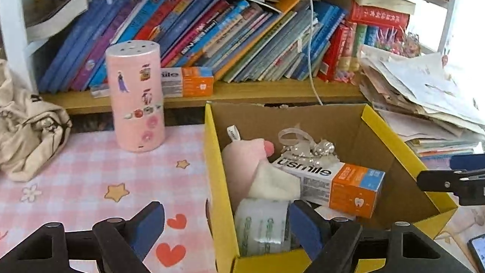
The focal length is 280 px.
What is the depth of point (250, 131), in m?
0.378
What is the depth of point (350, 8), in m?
0.569
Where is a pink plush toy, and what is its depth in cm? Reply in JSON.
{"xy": [242, 156], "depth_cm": 34.0}
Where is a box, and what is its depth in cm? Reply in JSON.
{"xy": [180, 82], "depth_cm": 50.7}
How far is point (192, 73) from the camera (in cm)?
52.0
